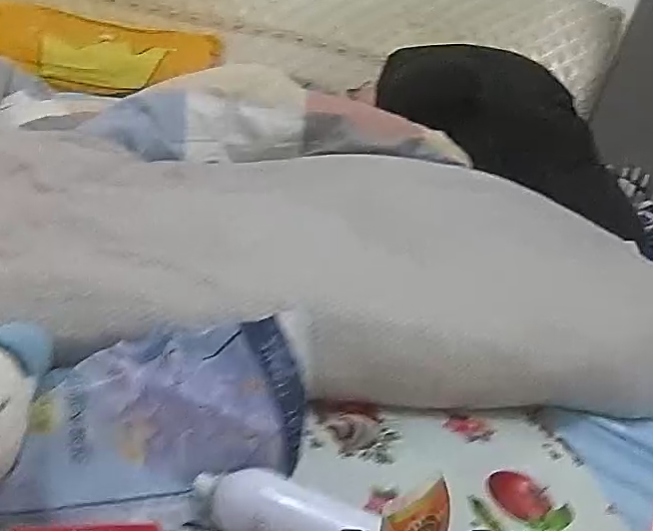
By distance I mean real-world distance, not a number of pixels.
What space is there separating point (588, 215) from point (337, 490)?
0.827 metres

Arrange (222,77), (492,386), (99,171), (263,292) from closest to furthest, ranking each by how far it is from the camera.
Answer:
(263,292), (492,386), (99,171), (222,77)

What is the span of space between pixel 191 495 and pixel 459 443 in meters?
0.296

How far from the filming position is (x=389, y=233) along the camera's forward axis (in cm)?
89.4

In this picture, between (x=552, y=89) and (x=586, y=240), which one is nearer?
(x=586, y=240)

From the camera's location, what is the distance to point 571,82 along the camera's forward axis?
2.075 metres

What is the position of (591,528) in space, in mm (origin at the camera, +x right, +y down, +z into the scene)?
(243, 240, 627)

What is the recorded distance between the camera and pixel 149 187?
0.887 meters

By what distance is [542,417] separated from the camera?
795 millimetres

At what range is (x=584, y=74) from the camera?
6.795 ft

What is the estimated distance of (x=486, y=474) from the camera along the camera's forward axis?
671 mm

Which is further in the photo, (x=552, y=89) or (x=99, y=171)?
(x=552, y=89)

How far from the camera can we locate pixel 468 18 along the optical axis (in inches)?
77.28

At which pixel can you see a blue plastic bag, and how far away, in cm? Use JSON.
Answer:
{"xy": [180, 407], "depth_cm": 52.9}

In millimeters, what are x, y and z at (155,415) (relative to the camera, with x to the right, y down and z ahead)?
(-126, 106, 528)

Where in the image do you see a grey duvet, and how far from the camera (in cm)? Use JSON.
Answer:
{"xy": [120, 248], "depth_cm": 72.0}

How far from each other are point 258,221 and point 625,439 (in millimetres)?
490

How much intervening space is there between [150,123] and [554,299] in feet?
1.963

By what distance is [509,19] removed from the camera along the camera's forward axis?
1.978 m

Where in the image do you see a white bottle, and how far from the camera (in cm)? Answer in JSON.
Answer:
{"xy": [285, 512], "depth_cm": 49.1}
